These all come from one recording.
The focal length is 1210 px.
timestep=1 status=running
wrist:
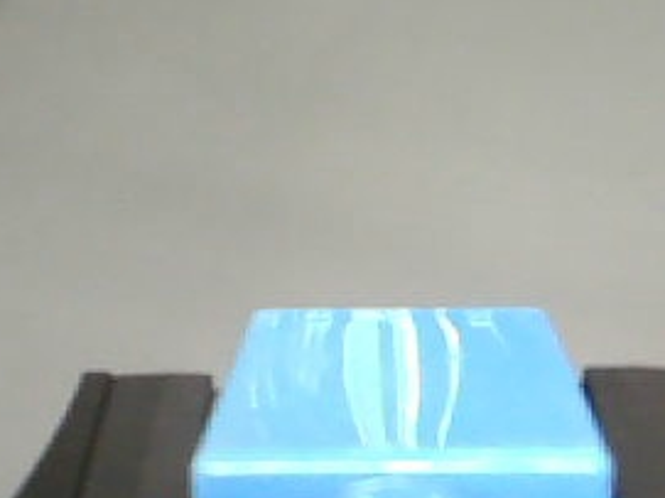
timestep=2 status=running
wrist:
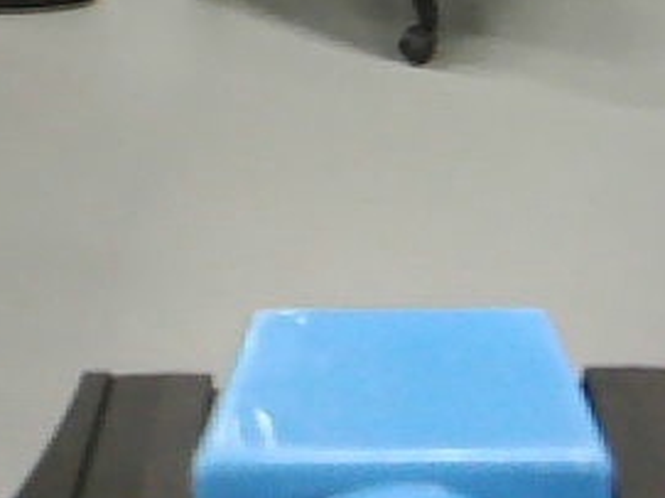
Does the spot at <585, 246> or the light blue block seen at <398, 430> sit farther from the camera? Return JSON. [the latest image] {"answer": "spot at <585, 246>"}
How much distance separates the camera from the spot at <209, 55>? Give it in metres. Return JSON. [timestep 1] {"answer_m": 1.88}
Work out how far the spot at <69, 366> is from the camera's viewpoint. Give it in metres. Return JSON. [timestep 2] {"answer_m": 1.44}
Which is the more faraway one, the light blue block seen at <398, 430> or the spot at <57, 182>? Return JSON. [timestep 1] {"answer": "spot at <57, 182>"}
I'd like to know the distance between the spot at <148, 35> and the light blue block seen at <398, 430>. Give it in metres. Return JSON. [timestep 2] {"answer_m": 1.84}
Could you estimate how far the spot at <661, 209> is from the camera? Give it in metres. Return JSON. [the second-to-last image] {"answer_m": 1.73}
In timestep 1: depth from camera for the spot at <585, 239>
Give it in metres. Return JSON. {"answer_m": 1.68}
